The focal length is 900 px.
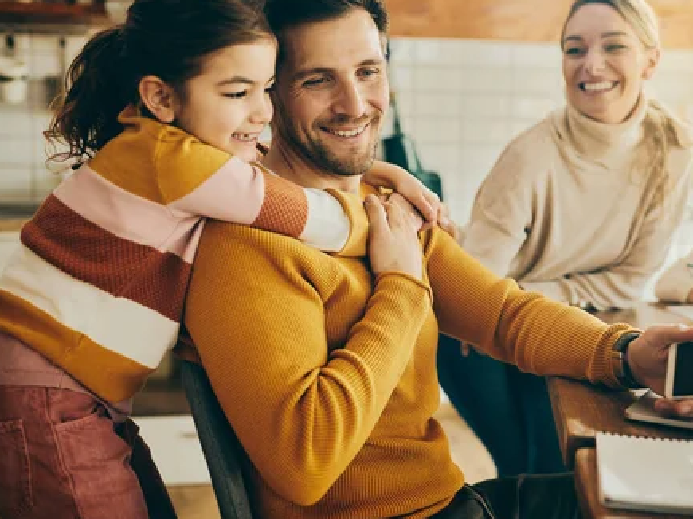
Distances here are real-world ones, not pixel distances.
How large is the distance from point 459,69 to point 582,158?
1812mm

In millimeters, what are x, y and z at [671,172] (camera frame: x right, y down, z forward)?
(744, -199, 2020)

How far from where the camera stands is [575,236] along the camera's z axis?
200 centimetres

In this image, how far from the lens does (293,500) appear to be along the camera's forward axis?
3.32 feet

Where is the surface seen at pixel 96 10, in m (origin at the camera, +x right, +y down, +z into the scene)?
(-0.91, -0.91, 3.30)

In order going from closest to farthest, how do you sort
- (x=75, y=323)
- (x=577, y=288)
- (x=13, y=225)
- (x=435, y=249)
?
(x=75, y=323), (x=435, y=249), (x=577, y=288), (x=13, y=225)

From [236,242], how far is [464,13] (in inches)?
110

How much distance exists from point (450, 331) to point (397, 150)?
185 centimetres

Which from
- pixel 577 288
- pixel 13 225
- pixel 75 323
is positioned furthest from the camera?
pixel 13 225

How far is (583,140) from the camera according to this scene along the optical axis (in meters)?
2.01

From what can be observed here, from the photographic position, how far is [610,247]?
201 centimetres

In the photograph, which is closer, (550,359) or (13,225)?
(550,359)

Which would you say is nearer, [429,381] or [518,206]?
[429,381]

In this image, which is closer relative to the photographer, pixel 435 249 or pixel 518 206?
pixel 435 249

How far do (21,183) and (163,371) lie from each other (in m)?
0.97

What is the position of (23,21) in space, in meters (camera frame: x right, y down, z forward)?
(-1.23, -0.91, 3.46)

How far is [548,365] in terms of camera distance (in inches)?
51.6

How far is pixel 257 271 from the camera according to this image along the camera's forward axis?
105cm

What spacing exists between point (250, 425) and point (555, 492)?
0.56 meters

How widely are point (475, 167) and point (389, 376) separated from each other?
282 cm

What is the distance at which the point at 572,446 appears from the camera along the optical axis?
3.48 ft

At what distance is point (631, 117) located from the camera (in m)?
2.02

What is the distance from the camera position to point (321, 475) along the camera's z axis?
992mm
